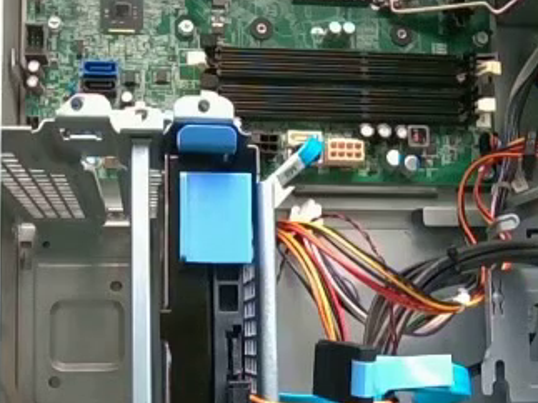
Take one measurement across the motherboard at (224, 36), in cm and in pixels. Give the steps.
Real size ≈ 24.5 cm
Edge pixels: (27, 36), (492, 36)
Size in the image = 492 − 27 = 465 px
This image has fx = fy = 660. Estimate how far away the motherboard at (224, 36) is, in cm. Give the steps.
Distance = focal length × real size ÷ size in the image = 660 × 24.5 ÷ 465 = 34.8 cm
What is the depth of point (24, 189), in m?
0.260
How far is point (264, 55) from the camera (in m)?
0.337
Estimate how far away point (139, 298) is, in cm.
19.0
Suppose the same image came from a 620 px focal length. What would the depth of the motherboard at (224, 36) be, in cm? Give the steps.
Distance = focal length × real size ÷ size in the image = 620 × 24.5 ÷ 465 = 32.7 cm
